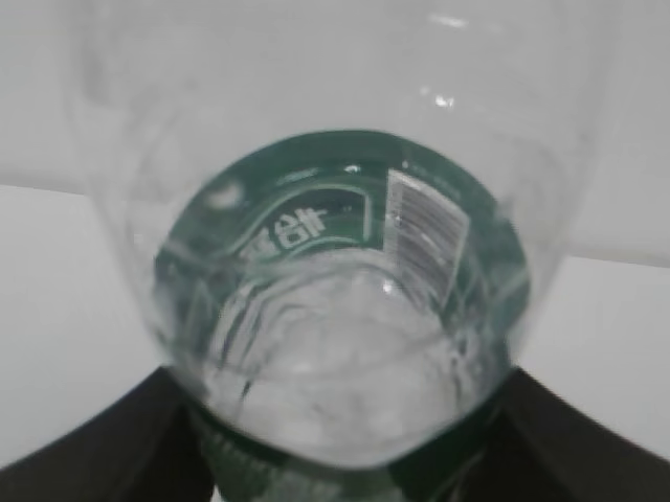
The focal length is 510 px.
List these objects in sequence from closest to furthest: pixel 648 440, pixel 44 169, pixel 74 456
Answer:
pixel 74 456, pixel 648 440, pixel 44 169

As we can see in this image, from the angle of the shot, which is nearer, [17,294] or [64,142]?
[17,294]

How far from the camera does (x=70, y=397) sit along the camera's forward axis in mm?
286

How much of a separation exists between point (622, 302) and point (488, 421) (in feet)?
1.065

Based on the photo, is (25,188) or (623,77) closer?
(623,77)

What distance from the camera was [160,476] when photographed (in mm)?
70

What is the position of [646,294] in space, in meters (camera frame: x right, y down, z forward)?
(0.220, 0.045, 0.370)

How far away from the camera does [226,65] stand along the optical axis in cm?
36.6

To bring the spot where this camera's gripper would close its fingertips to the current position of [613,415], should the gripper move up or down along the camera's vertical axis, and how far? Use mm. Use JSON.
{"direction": "down", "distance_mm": 74}

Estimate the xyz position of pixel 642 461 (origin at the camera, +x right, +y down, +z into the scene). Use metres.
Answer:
(0.040, 0.030, 0.067)

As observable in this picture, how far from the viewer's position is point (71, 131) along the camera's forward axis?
44.1 cm

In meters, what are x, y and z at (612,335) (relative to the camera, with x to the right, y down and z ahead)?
(0.178, 0.067, 0.334)

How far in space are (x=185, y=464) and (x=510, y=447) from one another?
5.0cm

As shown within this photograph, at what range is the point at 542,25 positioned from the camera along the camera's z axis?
33.8 cm

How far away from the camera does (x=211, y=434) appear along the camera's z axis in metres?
0.097

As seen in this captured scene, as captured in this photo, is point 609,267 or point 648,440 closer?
point 648,440

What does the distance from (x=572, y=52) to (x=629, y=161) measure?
0.315 feet

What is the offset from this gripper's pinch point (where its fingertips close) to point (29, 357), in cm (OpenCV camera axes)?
(-18.3, 5.0, 18.9)

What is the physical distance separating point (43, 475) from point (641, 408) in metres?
0.309

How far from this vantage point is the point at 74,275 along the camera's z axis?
375mm

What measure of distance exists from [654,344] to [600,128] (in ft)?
0.494

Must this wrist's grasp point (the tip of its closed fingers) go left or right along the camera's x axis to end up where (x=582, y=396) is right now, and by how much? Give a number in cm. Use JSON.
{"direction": "right", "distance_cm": 13.9}

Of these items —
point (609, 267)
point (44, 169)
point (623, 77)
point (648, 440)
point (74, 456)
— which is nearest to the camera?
point (74, 456)

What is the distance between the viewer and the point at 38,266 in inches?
15.10

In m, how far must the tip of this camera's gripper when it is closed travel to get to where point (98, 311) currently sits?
0.274

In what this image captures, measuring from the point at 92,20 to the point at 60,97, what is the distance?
84 mm

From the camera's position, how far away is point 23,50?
40.4 centimetres
